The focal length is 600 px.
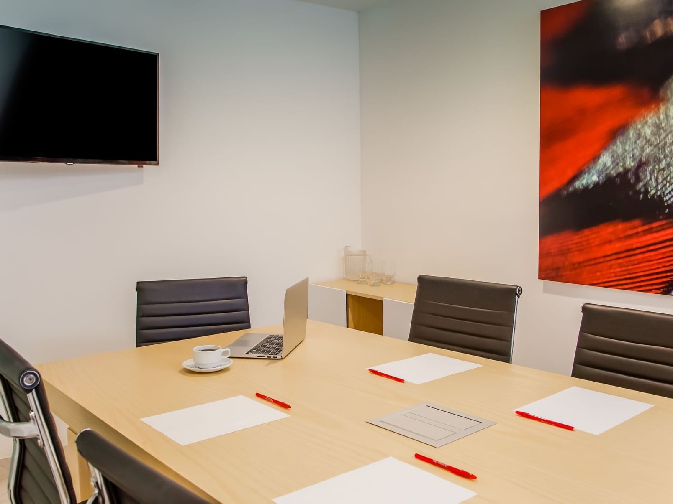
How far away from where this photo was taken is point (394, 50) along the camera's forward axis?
174 inches

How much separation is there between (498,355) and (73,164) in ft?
8.19

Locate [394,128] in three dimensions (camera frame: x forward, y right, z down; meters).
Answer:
(4.47, 0.43, -0.92)

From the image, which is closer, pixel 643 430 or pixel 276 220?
pixel 643 430

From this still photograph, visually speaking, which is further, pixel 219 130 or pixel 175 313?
pixel 219 130

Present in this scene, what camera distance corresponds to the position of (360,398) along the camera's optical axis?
1878 mm

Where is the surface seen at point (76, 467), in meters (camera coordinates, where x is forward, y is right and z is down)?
(2.18, -0.94, 0.78)

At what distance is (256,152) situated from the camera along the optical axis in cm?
419

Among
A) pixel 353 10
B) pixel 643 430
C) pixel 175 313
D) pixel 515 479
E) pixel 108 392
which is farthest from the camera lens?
pixel 353 10

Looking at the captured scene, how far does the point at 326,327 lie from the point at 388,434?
1340 millimetres

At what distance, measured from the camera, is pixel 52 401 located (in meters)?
2.09

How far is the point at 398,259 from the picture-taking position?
4531 mm

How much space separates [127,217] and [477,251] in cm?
222

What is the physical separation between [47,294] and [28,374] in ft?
7.79

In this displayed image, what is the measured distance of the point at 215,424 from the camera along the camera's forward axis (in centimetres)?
168

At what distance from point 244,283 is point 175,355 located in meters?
0.70

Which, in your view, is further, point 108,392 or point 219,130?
point 219,130

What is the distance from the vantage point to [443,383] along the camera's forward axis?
2.03 metres

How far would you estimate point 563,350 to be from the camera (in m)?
3.45

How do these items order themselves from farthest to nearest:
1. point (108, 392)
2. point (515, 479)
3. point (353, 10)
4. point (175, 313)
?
point (353, 10) → point (175, 313) → point (108, 392) → point (515, 479)

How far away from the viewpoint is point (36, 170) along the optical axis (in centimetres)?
332

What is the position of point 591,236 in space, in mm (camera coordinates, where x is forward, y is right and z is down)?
(3248, 1377, -85)

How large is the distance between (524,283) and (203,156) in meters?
2.20
